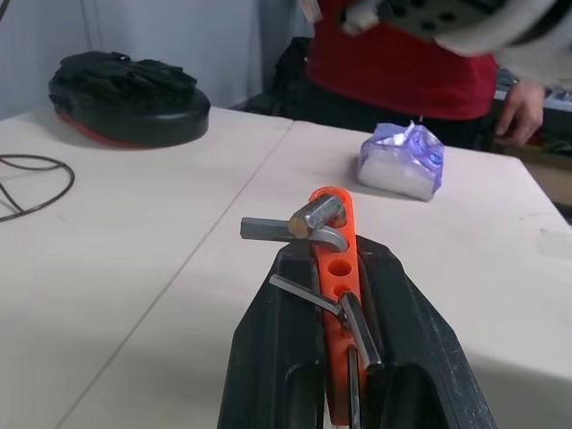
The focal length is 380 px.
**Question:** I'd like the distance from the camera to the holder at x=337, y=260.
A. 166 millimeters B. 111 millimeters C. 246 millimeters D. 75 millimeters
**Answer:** D

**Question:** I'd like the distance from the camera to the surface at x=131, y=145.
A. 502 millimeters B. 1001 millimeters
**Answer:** A

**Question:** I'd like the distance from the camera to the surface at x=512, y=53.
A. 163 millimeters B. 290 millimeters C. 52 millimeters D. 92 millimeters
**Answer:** A

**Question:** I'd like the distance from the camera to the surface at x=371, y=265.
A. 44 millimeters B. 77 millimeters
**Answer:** B

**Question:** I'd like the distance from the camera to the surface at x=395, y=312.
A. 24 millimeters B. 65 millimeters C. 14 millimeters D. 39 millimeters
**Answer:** B

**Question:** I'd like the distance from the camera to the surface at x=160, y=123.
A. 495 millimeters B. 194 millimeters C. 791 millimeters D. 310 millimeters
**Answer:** A

